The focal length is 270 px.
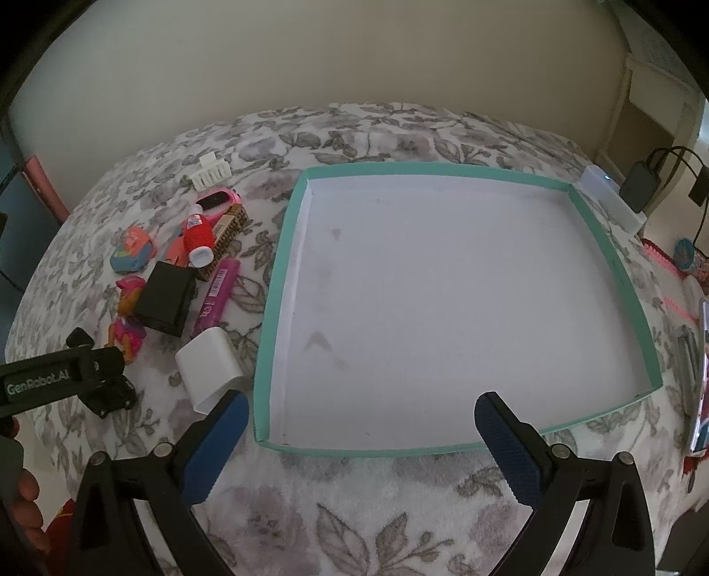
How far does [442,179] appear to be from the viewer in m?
0.233

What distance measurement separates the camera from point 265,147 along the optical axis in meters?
0.310

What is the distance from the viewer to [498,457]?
8.0 centimetres

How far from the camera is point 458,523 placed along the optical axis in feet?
0.376

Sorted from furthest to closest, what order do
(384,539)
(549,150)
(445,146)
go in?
(549,150) > (445,146) > (384,539)

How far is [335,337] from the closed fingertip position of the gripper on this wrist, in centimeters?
5.4

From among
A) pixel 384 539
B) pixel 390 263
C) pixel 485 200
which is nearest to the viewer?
pixel 384 539

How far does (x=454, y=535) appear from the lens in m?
0.111

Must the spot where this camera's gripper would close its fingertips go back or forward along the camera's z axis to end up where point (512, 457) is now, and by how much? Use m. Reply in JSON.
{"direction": "back", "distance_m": 0.059}

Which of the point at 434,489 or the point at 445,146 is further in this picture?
the point at 445,146

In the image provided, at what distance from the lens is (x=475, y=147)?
0.962 ft

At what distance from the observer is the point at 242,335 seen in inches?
7.31

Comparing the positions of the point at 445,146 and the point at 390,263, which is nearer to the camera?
the point at 390,263

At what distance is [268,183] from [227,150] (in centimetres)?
16.7

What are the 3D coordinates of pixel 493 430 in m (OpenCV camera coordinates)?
(0.050, 0.044, 0.085)

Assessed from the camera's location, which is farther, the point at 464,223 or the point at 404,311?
the point at 464,223

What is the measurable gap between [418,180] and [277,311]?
17.9 centimetres

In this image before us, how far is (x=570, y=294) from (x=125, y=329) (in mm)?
379

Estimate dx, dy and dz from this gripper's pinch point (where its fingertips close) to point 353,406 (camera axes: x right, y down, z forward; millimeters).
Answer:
(-5, 19, 25)

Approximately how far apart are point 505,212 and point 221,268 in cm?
26.3

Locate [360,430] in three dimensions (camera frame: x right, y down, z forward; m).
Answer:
(0.001, 0.069, 0.147)

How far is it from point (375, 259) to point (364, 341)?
2.62 inches

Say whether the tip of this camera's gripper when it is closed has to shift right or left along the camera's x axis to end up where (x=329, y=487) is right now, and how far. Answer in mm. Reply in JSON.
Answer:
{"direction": "left", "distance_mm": 18}

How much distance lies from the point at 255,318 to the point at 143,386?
0.119 meters

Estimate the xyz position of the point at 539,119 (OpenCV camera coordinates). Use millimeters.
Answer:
(359, -385, 353)

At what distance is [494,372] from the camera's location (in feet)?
0.514

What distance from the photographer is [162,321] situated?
164 millimetres
